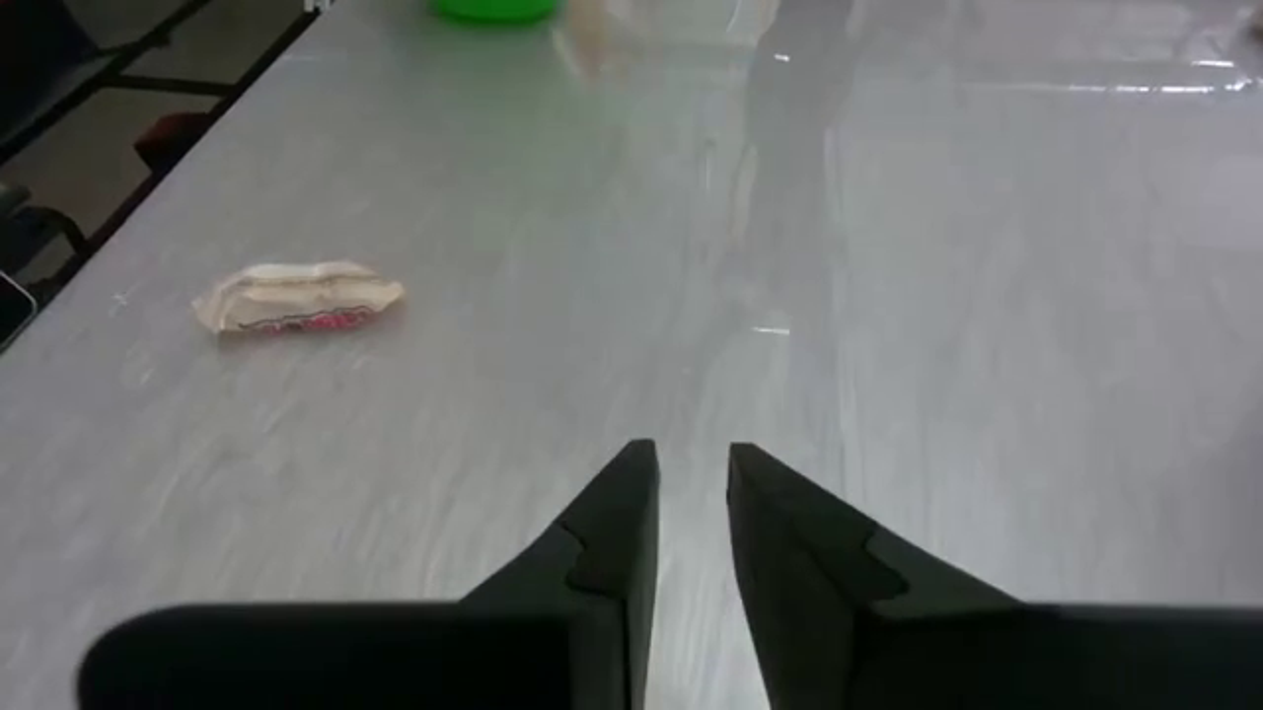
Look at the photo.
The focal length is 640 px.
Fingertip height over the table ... 10.7 centimeters.
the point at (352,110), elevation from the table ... 0.0 centimeters.
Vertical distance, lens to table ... 20.5 centimeters.
